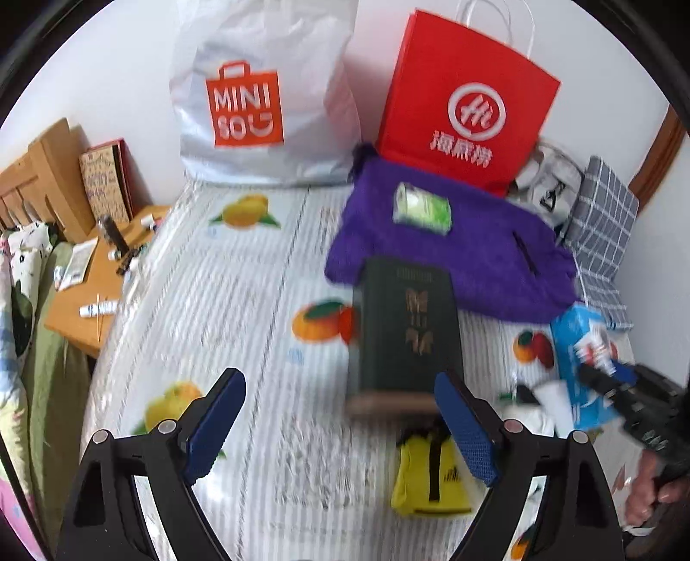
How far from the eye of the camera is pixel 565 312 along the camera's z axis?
0.839 ft

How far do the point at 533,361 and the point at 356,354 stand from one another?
0.782ft

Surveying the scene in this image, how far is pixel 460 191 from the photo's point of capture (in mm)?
352

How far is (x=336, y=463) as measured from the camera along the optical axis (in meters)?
0.183

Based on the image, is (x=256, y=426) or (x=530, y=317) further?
(x=530, y=317)

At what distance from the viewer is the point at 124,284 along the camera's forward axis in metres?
0.394

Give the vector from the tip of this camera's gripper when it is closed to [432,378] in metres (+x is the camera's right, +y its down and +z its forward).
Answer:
(0.062, 0.018, 0.035)

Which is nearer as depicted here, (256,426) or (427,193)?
(256,426)

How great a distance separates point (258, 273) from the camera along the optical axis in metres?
0.260

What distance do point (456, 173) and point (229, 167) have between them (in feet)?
1.065

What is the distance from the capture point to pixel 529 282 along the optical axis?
30.3 cm

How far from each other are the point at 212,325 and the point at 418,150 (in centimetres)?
34.5

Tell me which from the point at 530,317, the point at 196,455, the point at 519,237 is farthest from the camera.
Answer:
the point at 519,237

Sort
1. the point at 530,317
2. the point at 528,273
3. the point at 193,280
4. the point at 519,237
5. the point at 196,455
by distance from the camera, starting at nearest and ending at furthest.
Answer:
the point at 196,455, the point at 193,280, the point at 530,317, the point at 528,273, the point at 519,237

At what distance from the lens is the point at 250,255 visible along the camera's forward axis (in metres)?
0.269

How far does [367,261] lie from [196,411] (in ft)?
0.551

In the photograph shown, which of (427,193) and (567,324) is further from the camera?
(427,193)

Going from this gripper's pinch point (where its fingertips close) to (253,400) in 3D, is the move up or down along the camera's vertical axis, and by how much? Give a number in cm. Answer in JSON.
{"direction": "down", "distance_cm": 4.8}

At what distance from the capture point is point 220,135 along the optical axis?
0.237 meters

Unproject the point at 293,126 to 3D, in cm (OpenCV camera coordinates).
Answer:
(-4.9, -17.9, 22.9)

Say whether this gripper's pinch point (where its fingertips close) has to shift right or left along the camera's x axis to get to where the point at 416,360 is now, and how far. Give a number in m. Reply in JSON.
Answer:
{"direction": "right", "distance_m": 0.052}

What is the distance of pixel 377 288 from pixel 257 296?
120mm

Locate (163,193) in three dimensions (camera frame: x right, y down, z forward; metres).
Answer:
(-0.434, -0.262, 0.508)

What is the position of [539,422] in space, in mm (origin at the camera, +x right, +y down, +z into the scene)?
(161, 99, 152)

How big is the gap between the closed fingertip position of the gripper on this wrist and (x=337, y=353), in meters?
0.102

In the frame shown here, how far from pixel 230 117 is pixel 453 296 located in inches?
11.18

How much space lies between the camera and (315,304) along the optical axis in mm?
252
